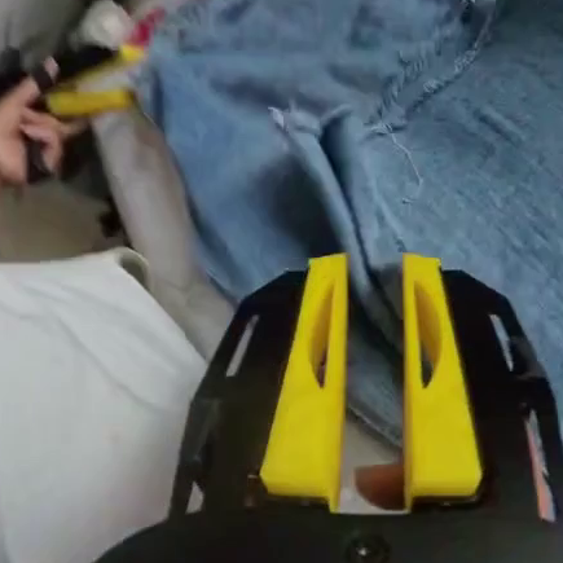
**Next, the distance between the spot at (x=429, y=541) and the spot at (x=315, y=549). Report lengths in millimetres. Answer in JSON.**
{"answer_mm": 17}

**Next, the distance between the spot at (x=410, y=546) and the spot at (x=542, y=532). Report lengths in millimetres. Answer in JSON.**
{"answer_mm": 21}

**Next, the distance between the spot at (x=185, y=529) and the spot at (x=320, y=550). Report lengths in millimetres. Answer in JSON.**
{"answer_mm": 22}

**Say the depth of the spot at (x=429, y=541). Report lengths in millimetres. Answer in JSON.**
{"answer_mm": 43}

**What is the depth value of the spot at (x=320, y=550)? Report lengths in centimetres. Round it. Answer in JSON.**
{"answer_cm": 5}

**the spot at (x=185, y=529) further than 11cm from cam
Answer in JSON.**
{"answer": false}

